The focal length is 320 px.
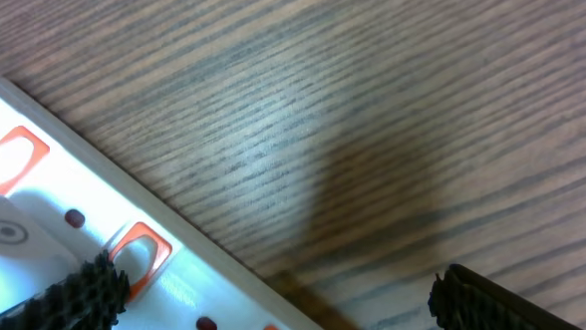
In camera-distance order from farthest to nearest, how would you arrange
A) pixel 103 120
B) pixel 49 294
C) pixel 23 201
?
pixel 103 120, pixel 23 201, pixel 49 294

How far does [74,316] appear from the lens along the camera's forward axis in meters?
0.072

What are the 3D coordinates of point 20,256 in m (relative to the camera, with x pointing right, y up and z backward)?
(-0.065, -0.022, -0.075)

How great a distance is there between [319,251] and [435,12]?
0.095m

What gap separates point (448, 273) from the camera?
3.72 inches

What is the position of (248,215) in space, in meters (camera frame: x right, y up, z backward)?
(-0.017, -0.019, -0.121)

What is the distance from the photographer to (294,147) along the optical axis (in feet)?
0.390

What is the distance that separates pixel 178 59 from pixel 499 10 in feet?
0.382

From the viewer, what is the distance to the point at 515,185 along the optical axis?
0.114 m

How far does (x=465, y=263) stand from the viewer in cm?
11.6

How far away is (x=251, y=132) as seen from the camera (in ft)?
0.393

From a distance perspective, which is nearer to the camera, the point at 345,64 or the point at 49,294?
the point at 49,294

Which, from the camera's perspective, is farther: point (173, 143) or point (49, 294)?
point (173, 143)

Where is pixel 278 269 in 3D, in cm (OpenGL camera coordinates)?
(-0.5, -3.9, -12.0)

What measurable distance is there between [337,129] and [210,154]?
48 millimetres

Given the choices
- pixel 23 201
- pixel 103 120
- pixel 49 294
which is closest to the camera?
pixel 49 294

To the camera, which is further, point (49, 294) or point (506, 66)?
point (506, 66)

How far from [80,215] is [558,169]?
16.0cm

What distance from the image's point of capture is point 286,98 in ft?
0.389

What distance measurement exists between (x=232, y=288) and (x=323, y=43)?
0.089 meters

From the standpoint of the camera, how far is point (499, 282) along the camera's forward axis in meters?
0.115

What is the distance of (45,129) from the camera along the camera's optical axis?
10.7 cm

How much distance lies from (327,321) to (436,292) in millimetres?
40
